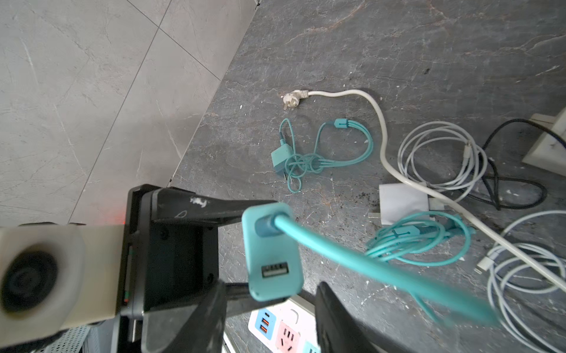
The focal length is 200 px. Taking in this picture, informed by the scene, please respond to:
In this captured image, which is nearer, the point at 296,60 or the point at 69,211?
the point at 296,60

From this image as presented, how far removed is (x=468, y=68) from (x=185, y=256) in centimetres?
39.5

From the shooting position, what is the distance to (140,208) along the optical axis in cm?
13.5

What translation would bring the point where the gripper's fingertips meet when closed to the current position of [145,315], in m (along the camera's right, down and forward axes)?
(-0.068, 0.021, 0.014)

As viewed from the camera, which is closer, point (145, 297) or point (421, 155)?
point (145, 297)

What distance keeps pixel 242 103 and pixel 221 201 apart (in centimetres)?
44.7

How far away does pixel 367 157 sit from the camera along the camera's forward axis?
311mm

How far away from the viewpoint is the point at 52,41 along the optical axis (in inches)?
16.72

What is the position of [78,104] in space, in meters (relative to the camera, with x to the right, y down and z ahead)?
(-0.478, -0.167, 0.494)

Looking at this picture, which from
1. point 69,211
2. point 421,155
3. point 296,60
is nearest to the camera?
point 421,155

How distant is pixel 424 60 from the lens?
0.296 meters

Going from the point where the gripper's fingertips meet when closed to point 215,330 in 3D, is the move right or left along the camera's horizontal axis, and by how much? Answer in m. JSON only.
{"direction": "left", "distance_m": 0.020}

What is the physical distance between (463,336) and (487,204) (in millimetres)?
136

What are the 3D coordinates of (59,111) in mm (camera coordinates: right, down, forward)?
(-508, -147, 477)

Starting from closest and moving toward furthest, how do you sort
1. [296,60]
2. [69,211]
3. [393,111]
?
[393,111] → [296,60] → [69,211]

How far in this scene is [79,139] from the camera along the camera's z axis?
524mm

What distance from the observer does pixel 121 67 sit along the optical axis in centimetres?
51.7

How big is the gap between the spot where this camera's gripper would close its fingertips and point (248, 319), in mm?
337

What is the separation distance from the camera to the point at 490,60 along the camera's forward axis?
252 millimetres

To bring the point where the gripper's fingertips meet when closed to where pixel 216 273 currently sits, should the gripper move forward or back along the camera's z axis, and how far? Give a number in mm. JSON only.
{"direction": "forward", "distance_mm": 71}

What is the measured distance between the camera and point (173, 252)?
0.449 ft

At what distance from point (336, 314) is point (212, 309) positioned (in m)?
0.045

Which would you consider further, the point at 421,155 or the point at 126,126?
the point at 126,126

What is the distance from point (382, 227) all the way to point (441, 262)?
0.226 ft

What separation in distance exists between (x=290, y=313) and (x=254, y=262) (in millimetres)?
254

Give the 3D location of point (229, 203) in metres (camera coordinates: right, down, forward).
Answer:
(-0.026, 0.016, 0.126)

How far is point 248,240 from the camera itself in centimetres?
9.4
